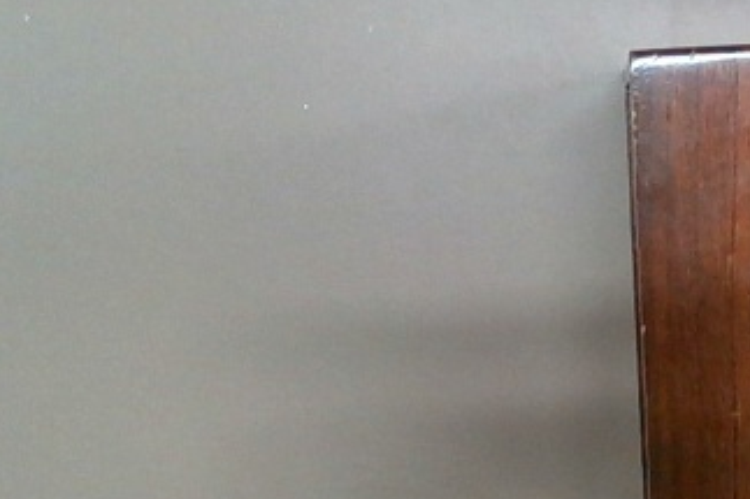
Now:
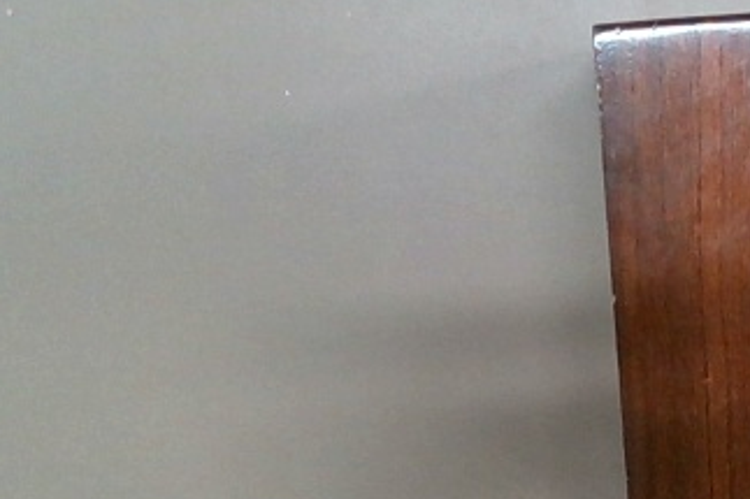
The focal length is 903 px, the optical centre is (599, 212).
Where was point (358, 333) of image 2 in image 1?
[370, 350]
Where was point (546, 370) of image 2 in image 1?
[560, 392]
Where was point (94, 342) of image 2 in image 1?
[101, 353]
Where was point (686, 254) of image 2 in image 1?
[717, 285]
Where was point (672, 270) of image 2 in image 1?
[703, 301]
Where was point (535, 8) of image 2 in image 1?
[558, 26]
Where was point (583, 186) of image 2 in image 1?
[603, 208]
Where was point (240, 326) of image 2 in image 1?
[250, 340]
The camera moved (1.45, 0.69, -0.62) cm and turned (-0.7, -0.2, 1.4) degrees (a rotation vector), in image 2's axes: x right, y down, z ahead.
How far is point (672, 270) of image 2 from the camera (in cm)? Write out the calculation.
In image 1: (703, 301)
Lens distortion: small
Corrected for the turn = (703, 301) rotated by (0.7, 0.2, -1.4) degrees = (708, 287)
Parallax in x = 708 - 672 = 36 px
Pixels from centre = 708 - 599 = 109 px
Depth = (focal length × move right - pixels from centre × move ahead) / parallax = (903 × 1.45 - 109 × (-0.62)) / 36 = (1309.35 - (-67.58)) / 36 = 1376.93 / 36 = 38.2 cm
